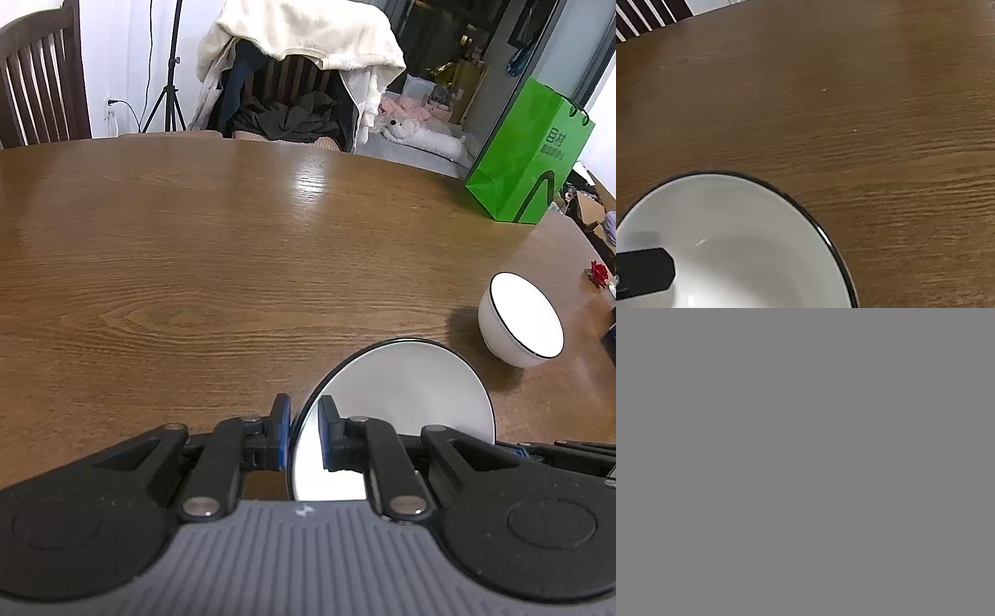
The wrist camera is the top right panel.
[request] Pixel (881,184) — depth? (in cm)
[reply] It's 31.8 centimetres away.
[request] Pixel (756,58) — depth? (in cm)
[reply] Its depth is about 49.1 centimetres.
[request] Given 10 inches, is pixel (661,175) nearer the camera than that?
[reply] no
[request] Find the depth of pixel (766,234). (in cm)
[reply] It's roughly 16.1 centimetres from the lens.
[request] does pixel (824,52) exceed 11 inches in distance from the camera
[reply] yes
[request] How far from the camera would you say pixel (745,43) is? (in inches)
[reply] Its depth is about 20.6 inches.
